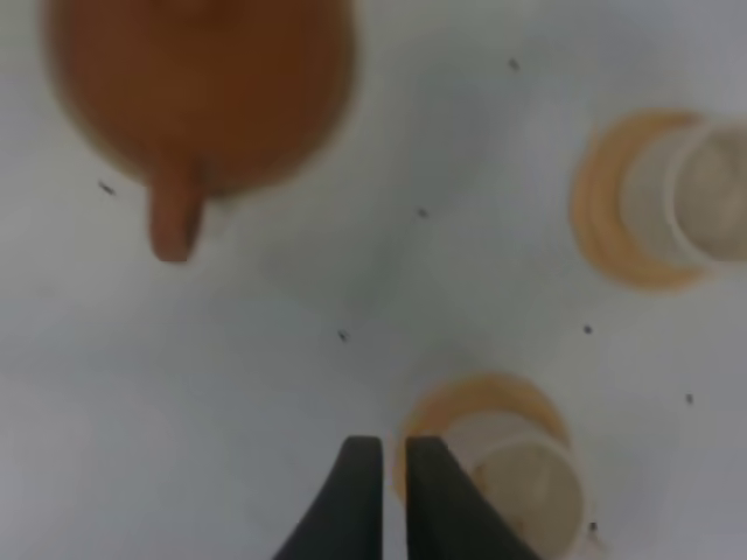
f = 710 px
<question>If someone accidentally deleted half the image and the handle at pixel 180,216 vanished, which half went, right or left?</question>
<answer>left</answer>
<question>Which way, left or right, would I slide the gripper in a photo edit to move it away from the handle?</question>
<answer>right</answer>
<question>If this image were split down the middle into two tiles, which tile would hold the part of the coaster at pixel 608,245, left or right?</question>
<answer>right</answer>
